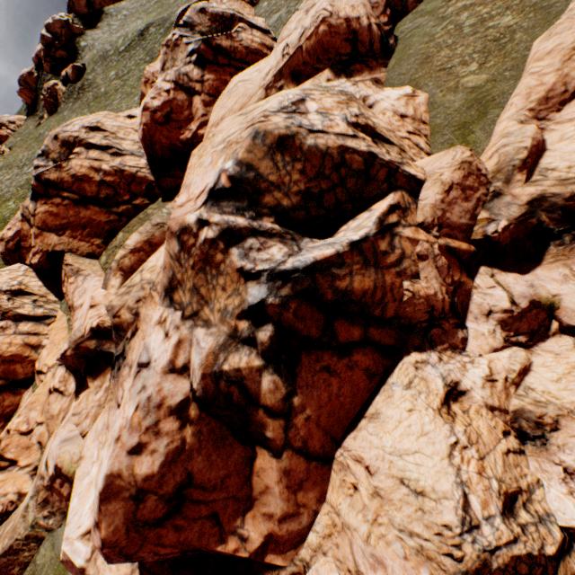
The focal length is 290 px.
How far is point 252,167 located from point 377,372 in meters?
6.89

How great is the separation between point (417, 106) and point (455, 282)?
393 inches

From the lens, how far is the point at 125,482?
24.2ft

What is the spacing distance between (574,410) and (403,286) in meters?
4.73

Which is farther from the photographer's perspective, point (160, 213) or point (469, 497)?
point (160, 213)

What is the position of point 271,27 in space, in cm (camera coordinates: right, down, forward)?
(-155, -2571, 2842)

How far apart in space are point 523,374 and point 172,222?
432 inches

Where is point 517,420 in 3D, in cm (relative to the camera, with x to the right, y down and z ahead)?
(579, 336, 725)

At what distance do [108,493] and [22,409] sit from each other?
17.2m

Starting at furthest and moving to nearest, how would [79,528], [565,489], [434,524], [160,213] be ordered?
[160,213], [79,528], [565,489], [434,524]

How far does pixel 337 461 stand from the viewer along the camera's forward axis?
7.45 meters

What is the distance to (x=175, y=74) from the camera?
74.9ft

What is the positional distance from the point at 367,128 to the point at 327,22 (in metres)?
10.6

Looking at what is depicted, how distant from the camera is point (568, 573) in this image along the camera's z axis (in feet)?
18.9

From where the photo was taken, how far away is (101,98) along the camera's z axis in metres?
46.2

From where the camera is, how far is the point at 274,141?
8641 mm

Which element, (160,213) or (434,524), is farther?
(160,213)

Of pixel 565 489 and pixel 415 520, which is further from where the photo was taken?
pixel 565 489

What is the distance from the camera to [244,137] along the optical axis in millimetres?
8836

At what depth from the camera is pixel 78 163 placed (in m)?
24.6

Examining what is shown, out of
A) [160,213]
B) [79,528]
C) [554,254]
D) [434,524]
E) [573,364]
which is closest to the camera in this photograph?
[434,524]

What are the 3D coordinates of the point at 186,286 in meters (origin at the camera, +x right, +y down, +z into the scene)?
(-3.06, -0.04, 8.70)

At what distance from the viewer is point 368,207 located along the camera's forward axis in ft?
28.3
